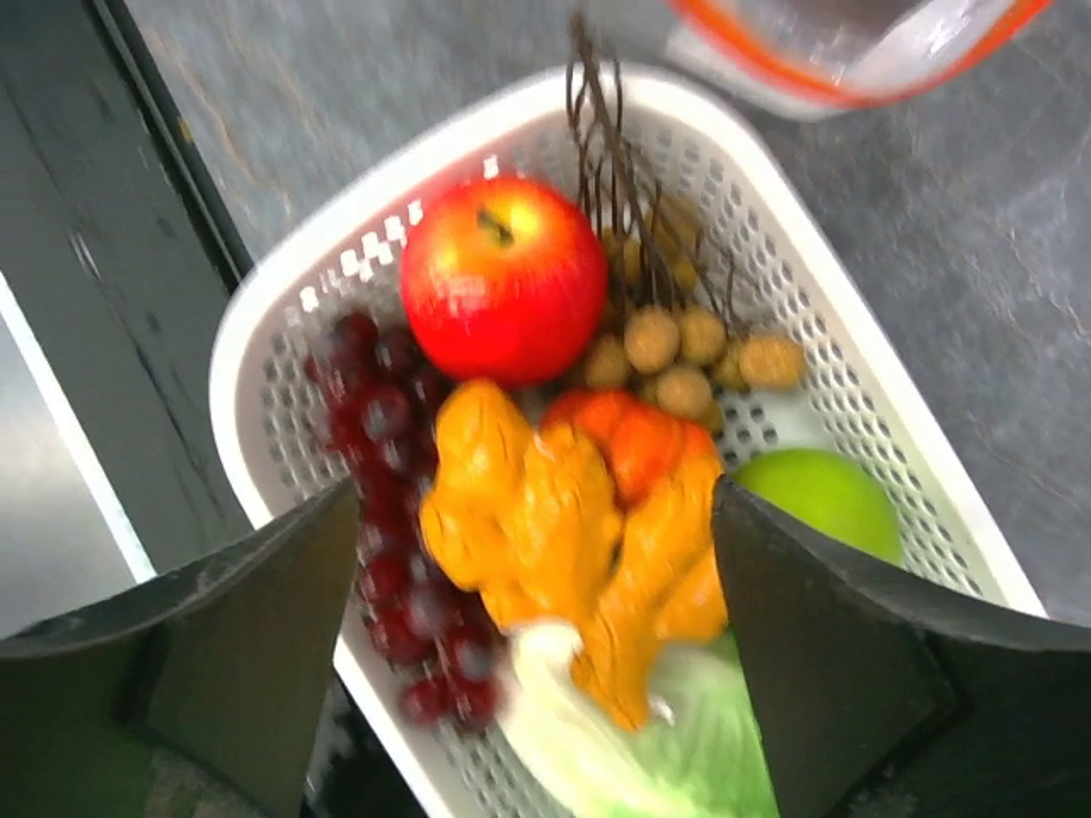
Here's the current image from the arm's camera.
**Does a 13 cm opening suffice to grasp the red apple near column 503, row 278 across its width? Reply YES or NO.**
YES

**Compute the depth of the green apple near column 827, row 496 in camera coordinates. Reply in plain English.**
Close to 25.7 cm.

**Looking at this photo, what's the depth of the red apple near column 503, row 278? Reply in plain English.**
Estimated at 23.0 cm.

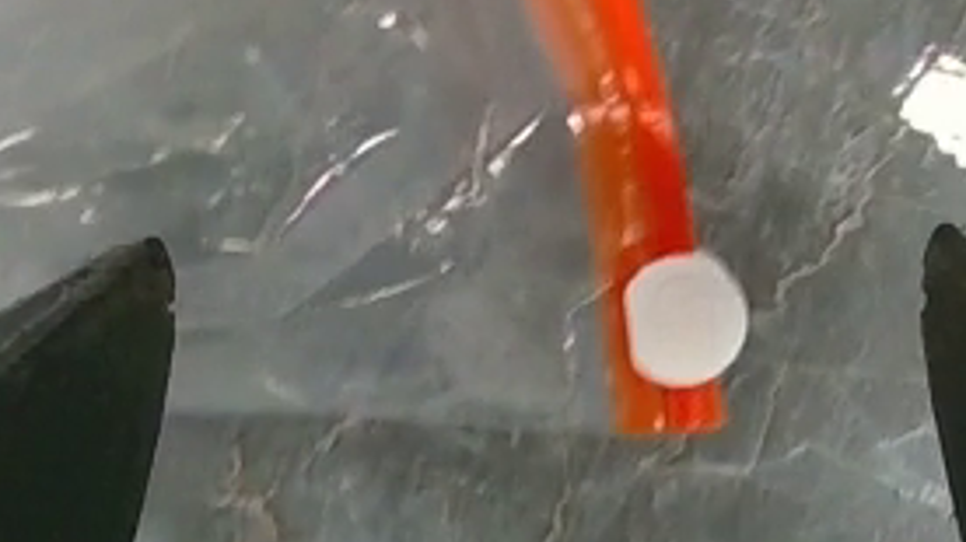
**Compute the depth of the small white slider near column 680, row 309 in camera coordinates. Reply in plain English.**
Close to 16.6 cm.

